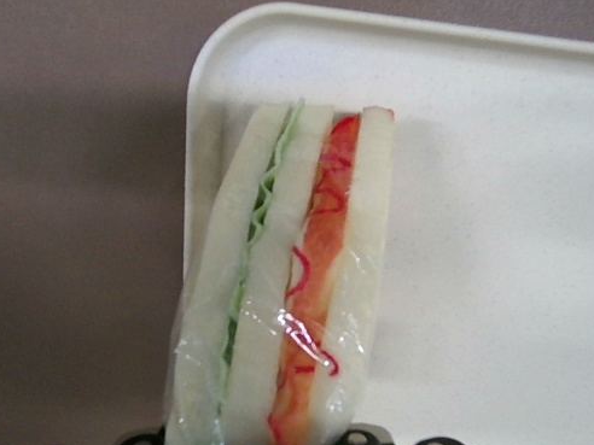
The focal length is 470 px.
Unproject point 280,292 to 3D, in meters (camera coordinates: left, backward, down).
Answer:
(0.004, -0.118, 0.018)

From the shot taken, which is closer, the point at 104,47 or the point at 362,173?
the point at 362,173

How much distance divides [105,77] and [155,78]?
1.9 cm

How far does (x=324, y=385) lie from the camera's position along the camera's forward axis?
0.360 ft

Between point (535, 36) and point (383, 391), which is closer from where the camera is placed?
point (535, 36)

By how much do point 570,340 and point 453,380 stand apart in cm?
5.3

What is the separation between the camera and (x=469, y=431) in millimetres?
211

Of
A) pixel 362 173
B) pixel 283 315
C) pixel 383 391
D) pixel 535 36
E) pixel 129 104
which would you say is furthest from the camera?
pixel 383 391

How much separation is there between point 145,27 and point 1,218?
0.103 metres

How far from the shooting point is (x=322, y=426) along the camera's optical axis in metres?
0.107

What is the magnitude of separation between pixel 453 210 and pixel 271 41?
0.094 meters

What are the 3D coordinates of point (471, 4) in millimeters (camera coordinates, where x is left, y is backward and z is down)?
(-62, -167, -77)

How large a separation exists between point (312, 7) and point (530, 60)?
3.18 inches

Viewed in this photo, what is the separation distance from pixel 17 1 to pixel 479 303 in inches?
8.42

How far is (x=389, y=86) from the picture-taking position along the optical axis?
0.175 m

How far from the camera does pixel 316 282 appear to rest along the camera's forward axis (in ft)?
0.391

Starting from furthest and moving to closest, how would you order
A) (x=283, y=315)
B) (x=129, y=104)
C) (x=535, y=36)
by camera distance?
(x=129, y=104)
(x=535, y=36)
(x=283, y=315)

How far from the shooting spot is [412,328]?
19.9 centimetres

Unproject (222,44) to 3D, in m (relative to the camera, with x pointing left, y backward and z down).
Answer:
(0.026, -0.173, -0.064)

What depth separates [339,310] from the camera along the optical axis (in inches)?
4.58

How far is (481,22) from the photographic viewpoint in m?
0.168

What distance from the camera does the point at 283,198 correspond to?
0.433 feet
